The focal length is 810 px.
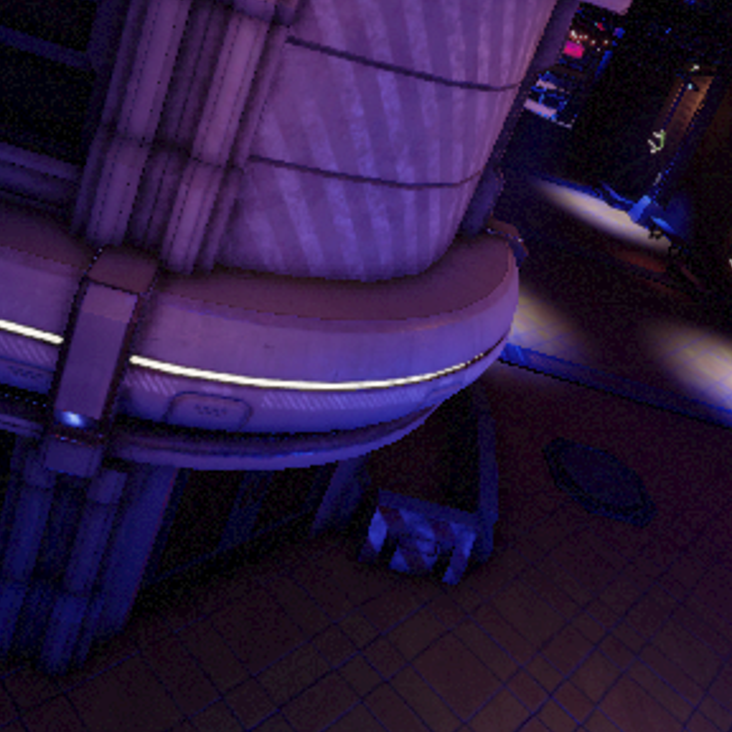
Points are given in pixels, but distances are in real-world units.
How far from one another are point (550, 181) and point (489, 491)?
2431 centimetres

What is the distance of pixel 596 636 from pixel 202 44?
979cm

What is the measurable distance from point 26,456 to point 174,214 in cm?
280

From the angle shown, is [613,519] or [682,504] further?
[682,504]

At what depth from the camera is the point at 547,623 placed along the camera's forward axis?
12.0m

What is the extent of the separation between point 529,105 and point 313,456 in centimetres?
4658

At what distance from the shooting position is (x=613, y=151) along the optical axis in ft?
132

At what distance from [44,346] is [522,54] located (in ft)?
16.3

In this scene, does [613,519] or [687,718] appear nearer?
[687,718]

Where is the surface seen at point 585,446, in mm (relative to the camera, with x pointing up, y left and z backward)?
(-1370, -4195, -16113)

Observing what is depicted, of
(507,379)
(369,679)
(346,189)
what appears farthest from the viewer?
(507,379)

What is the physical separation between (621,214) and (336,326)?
29280mm

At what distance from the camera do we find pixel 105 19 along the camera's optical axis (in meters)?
5.85

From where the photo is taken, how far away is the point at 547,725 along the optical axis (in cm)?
1061

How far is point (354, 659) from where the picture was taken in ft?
33.9

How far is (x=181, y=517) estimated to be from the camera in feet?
30.1

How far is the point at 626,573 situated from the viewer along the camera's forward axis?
1355 centimetres

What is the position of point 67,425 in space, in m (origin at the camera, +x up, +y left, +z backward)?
(-0.41, 2.32, -6.51)

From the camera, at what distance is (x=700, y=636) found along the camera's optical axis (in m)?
12.9

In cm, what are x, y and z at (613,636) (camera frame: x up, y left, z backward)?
(-361, -345, -1227)

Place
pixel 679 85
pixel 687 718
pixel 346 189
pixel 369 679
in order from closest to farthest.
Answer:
pixel 346 189, pixel 369 679, pixel 687 718, pixel 679 85

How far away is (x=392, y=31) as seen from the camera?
6075 mm

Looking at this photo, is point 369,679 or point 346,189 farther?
point 369,679
